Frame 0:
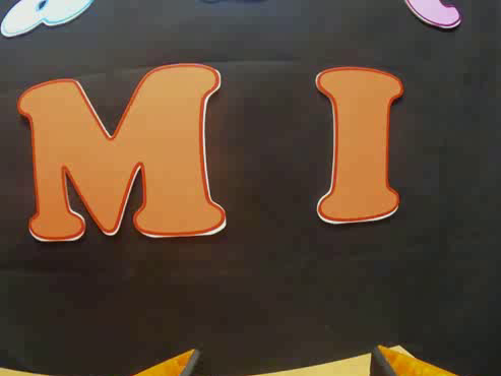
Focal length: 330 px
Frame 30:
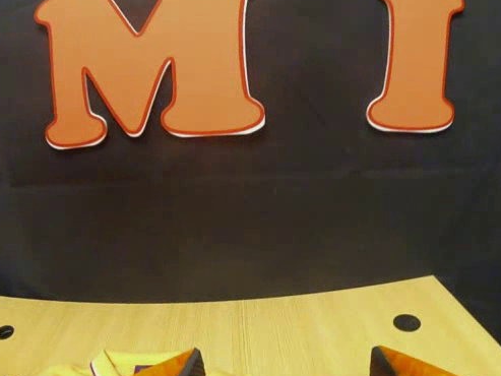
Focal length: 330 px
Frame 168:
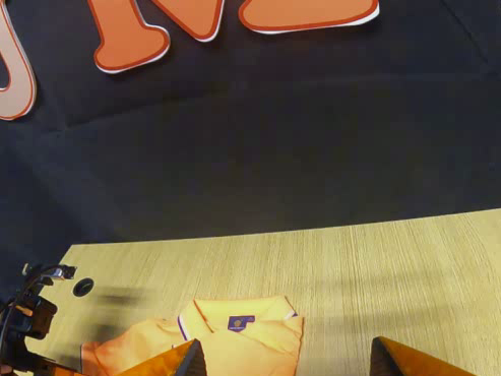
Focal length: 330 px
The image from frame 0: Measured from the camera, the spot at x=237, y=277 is 0.529m away.
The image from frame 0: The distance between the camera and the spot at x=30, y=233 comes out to 0.493m.
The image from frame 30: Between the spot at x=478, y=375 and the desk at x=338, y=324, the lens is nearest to the spot at x=478, y=375.
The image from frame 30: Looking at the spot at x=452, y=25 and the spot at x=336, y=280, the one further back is the spot at x=336, y=280.
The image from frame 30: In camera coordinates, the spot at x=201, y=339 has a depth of 0.518m.
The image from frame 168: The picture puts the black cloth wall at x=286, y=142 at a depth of 0.444m.
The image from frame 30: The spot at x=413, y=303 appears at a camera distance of 0.553m.
